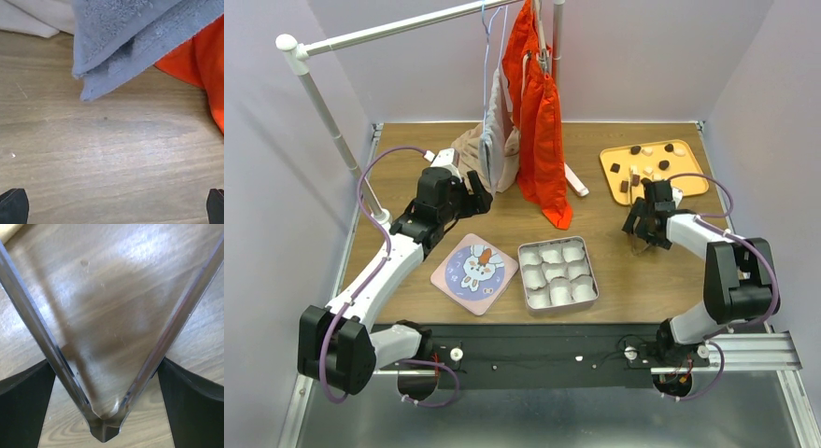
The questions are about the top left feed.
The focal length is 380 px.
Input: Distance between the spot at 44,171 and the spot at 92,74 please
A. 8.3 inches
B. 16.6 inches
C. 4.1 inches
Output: C.
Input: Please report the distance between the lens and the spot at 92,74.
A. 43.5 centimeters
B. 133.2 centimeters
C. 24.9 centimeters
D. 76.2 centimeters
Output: C.
